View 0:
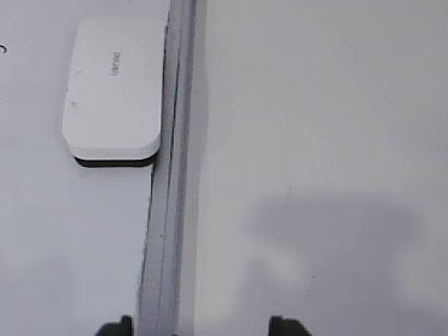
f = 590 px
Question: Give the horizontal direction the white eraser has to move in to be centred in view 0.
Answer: Right

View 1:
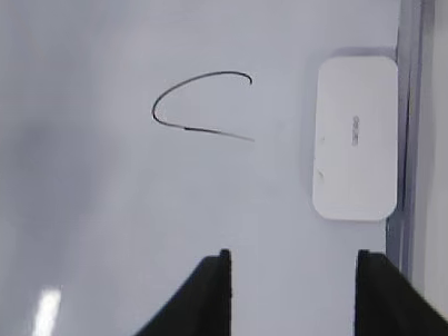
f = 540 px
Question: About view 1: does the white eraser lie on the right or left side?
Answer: Right

